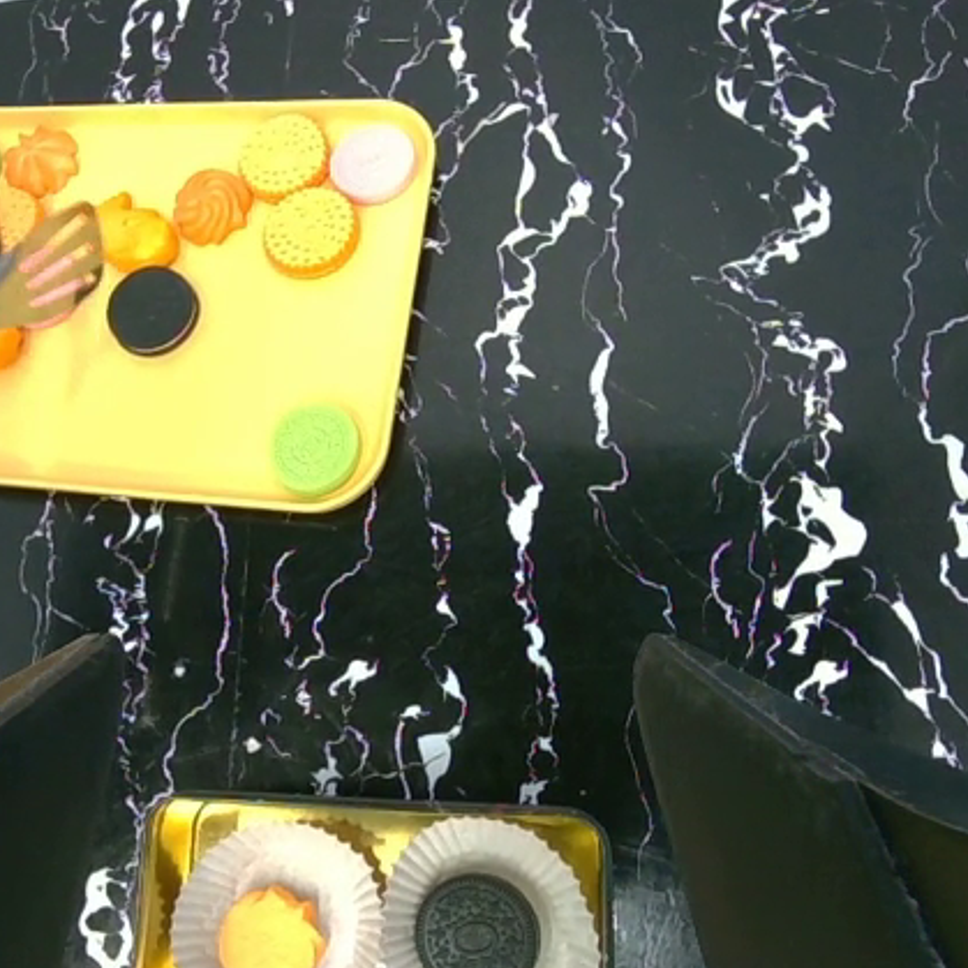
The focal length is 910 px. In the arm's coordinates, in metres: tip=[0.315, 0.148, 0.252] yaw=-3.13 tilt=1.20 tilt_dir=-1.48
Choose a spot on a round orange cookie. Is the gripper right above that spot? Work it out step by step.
Round orange cookie: at (271, 946)
Going straight down, the gripper lands at: (508, 769)
Gap right in the image ≈ -0.092 m
Gap up in the image ≈ -0.066 m
Image right, in the arm's axes = (cos(yaw), sin(yaw)) = (cos(-3.13), sin(-3.13)) = (-1.000, -0.012)
Image up, in the arm's axes = (-sin(yaw), cos(yaw)) = (0.012, -1.000)
Move = gap right × image right + gap up × image up = -0.092 × (-1.000, -0.012) + (-0.066) × (0.012, -1.000) = (0.091, 0.067) m
Goal = tip + move = (0.315, 0.148) + (0.091, 0.067) = (0.406, 0.215) m
Length of the move = √(0.091² + 0.067²) = 0.113 m
Lined up (within 0.02 m)? 0.113 ≥ 0.02, so no
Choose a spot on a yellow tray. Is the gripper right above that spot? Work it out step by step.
Yellow tray: at (86, 417)
Going straight down, the gripper lands at: (508, 769)
Gap right in the image ≈ -0.200 m
Gap up in the image ≈ 0.176 m
Image right, in the arm's axes = (cos(yaw), sin(yaw)) = (cos(-3.13), sin(-3.13)) = (-1.000, -0.012)
Image up, in the arm's axes = (-sin(yaw), cos(yaw)) = (0.012, -1.000)
Move = gap right × image right + gap up × image up = -0.200 × (-1.000, -0.012) + 0.176 × (0.012, -1.000) = (0.202, -0.174) m
Goal = tip + move = (0.315, 0.148) + (0.202, -0.174) = (0.517, -0.026) m
Length of the move = √(0.202² + (-0.174)²) = 0.267 m
Lined up (within 0.02 m)? 0.267 ≥ 0.02, so no
